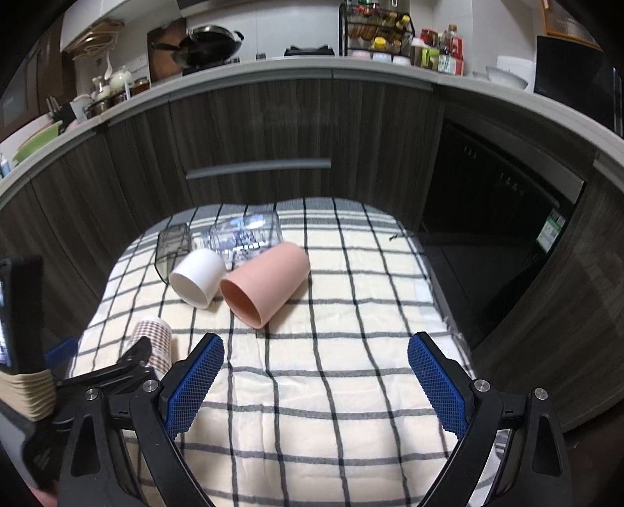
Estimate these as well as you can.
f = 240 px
What's the camera depth reading for the point at (250, 202)? -> Around 933 mm.
Quick one: the point at (379, 177) or the point at (277, 380), which is farther out from the camera? -> The point at (379, 177).
Distance from camera: which is greater, the point at (426, 288) or the point at (173, 213)? -> The point at (173, 213).
what depth is the point at (200, 119) at -> Around 665 mm.
The point at (277, 380) to the point at (173, 213), how far? -> Around 1004 mm.
how far is it the point at (250, 202) to the point at (379, 177) -> Around 525 mm.
